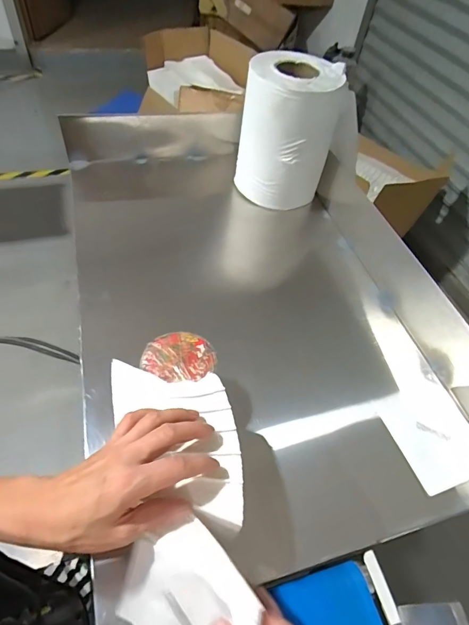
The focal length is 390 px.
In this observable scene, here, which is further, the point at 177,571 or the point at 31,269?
the point at 31,269

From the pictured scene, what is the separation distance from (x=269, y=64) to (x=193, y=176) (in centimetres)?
30.7

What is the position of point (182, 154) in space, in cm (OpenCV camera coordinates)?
(-11.7, -35.5, 86.9)

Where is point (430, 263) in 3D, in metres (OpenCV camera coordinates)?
(1.118, -0.280, 2.193)

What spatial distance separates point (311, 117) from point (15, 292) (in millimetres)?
1731

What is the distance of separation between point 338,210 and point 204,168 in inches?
12.83

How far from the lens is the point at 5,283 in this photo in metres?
1.900

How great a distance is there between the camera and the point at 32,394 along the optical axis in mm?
1430

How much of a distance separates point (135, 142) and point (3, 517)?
2.409 ft

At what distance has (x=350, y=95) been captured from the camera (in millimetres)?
682

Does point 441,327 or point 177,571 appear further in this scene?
point 441,327

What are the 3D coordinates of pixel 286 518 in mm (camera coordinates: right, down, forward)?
(61, 243, 454)

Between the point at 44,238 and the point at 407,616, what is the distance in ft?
6.892

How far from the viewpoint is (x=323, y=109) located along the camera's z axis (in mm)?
658

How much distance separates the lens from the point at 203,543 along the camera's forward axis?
315 mm

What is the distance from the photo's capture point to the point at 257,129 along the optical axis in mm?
719

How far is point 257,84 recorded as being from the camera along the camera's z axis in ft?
2.125

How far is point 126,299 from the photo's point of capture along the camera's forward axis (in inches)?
65.03

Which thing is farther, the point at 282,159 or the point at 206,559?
the point at 282,159

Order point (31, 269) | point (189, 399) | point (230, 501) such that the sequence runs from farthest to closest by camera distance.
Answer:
point (31, 269), point (189, 399), point (230, 501)

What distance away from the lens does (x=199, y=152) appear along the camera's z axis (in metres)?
0.874

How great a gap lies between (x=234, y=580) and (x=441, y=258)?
2.226 meters

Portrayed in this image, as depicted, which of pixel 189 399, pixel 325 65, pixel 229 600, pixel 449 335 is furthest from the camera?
pixel 325 65
